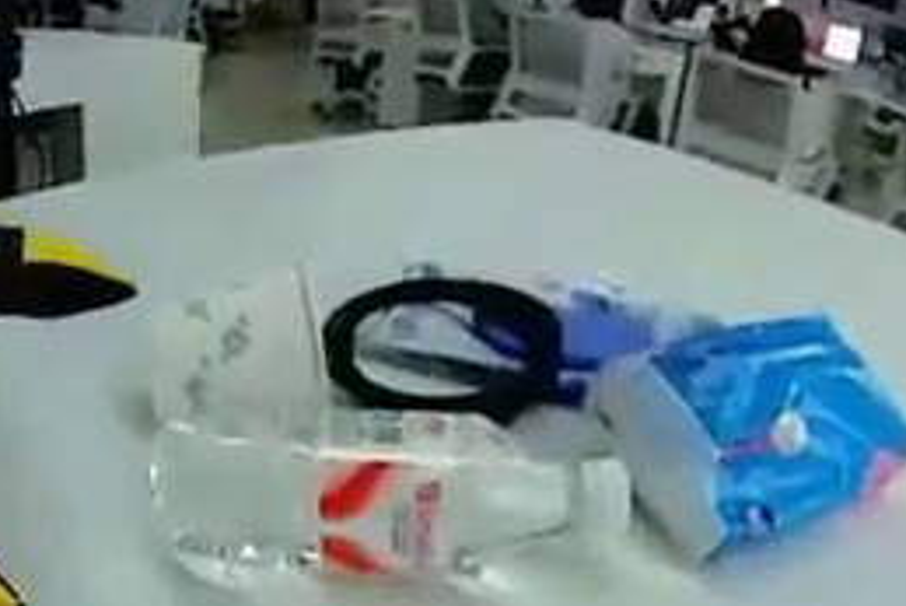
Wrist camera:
**Question:** Suppose someone exchanges the positions of the bottle seen at (383, 492) and the blue tissue pack seen at (760, 429); where would the bottle seen at (383, 492) sit relative to the blue tissue pack seen at (760, 429) in the photo, left or right?
**Answer:** right

**Question:** If a tool sweeps the bottle seen at (383, 492) rightward in the camera image, does the bottle seen at (383, 492) get closer to the blue tissue pack seen at (760, 429)?
**Answer:** yes

